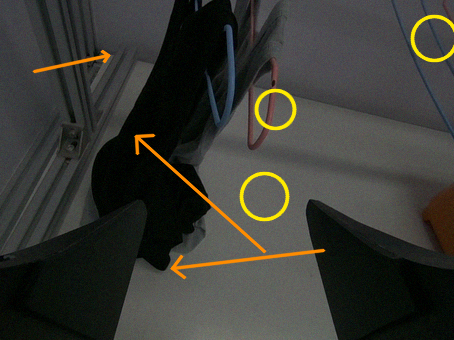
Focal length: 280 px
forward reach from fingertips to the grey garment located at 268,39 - 0.121 m.
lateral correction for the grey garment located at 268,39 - Right.
